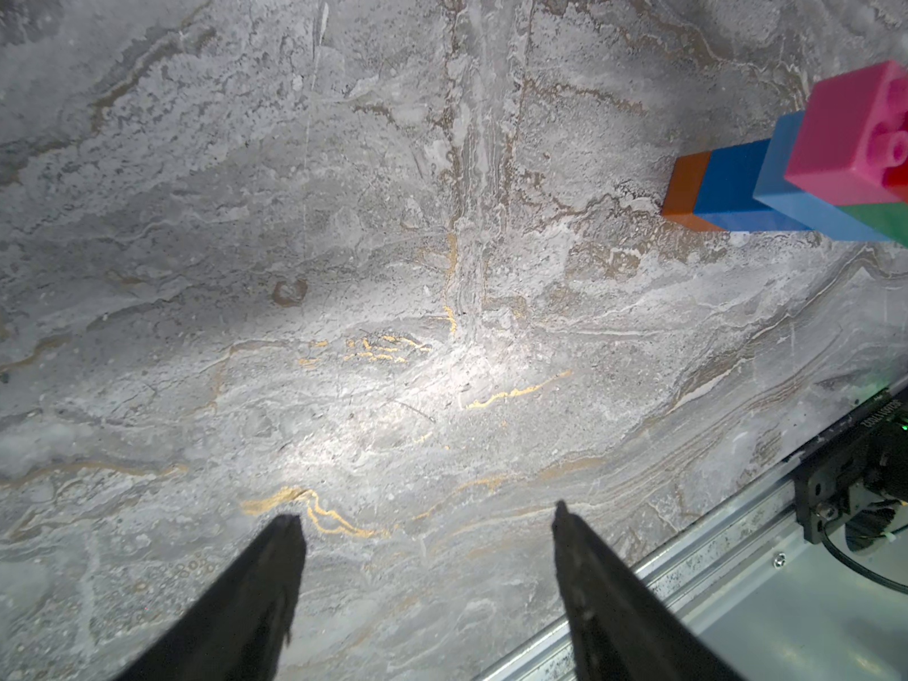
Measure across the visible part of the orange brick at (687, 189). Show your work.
True size ≈ 3.8 cm
Endpoints: (682, 157), (694, 230)
Apparent size = √((694 − 682)² + (230 − 157)²) = 74 px
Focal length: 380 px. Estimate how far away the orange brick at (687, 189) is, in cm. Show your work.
Depth = focal length × true size ÷ apparent size = 380 × 3.8 ÷ 74 = 19.5 cm
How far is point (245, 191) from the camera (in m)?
0.151
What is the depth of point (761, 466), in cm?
28.7
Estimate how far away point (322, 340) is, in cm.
17.0
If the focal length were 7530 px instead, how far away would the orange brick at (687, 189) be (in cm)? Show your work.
Depth = focal length × true size ÷ apparent size = 7530 × 3.8 ÷ 74 = 386.7 cm
